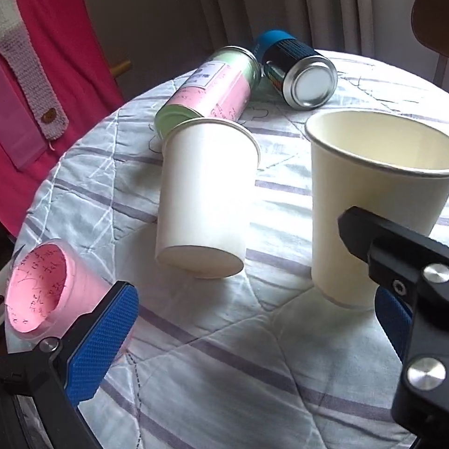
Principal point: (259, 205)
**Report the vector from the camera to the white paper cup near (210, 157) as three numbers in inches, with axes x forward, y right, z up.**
(6.8, -1.1, 1.0)

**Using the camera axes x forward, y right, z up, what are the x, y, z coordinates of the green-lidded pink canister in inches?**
(9.8, -1.3, 4.0)

